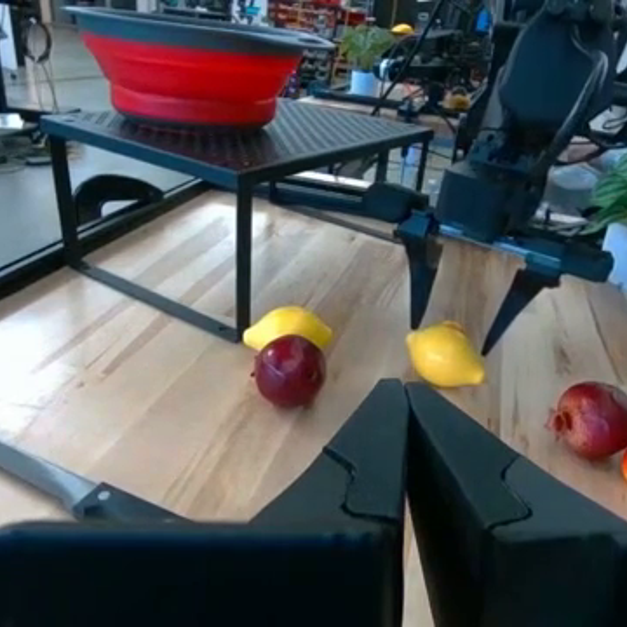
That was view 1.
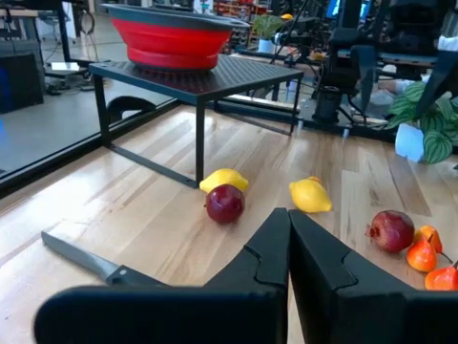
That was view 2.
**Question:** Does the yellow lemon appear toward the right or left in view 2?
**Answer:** Right.

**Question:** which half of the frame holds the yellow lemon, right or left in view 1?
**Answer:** Right.

